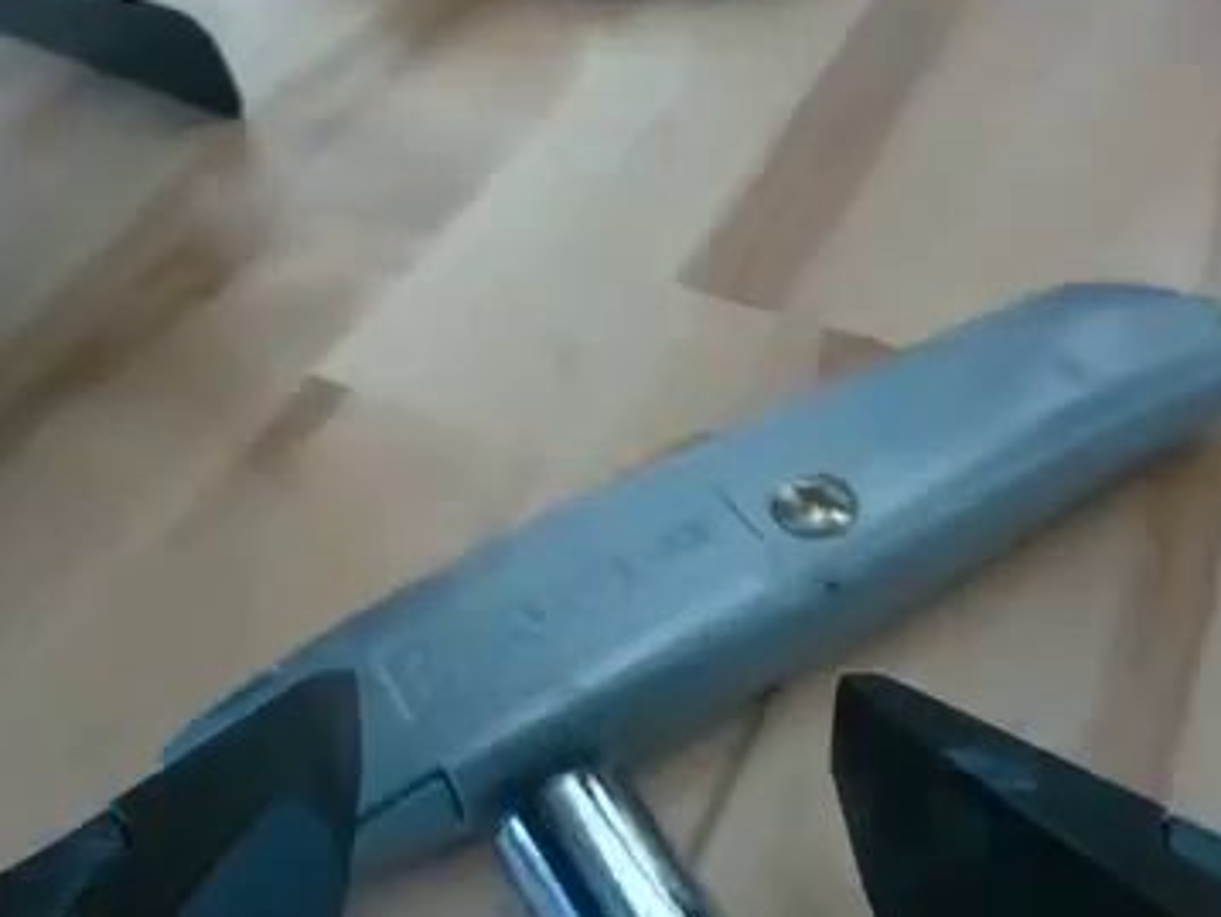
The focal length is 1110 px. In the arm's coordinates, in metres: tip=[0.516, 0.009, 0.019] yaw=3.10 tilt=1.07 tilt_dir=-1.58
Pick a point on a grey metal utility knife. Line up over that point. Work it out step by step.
Grey metal utility knife: at (833, 533)
Where the gripper would land: (601, 763)
Offset right in the image ≈ 0.028 m
Offset up in the image ≈ 0.025 m
Image right, in the arm's axes = (cos(yaw), sin(yaw)) = (cos(3.10), sin(3.10)) = (-0.999, 0.042)
Image up, in the arm's axes = (-sin(yaw), cos(yaw)) = (-0.042, -0.999)
Move = offset right * image right + offset up * image up = 0.028 * (-0.999, 0.042) + 0.025 * (-0.042, -0.999) = (-0.029, -0.024) m
Goal = tip + move = (0.516, 0.009) + (-0.029, -0.024) = (0.487, -0.015) m
Length of the move = sqrt((-0.029)^2 + (-0.024)^2) = 0.038 m
Lined up before the move (within 0.02 m)? 0.038 >= 0.02, so no
